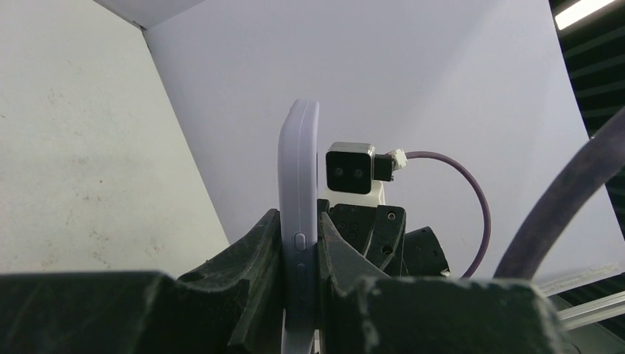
(1) Could you work out the distance between the point at [73, 270] and the point at [56, 100], in centimetres? Digits only.
Solution: 23.5
(2) What distance separates the point at [16, 153] from the camera, in centimetres? Digits only.
Solution: 35.0
(3) camera to the point at [280, 232] distance pls
I need it in centimetres. Digits only.
Solution: 11.2
(4) Which of the point at [188, 180] and the point at [73, 270] is the camera farther from?
Solution: point at [188, 180]
(5) Please tell me the depth of the point at [103, 97] as seen from the camera. I need it in centimetres. Digits only.
Solution: 52.8
(6) Estimate the camera's range to the point at [56, 100]. I need it in centimetres. Digits only.
Solution: 43.0
(7) Let me know the depth of the point at [133, 206]. I need it in centimetres. Digits only.
Solution: 49.8
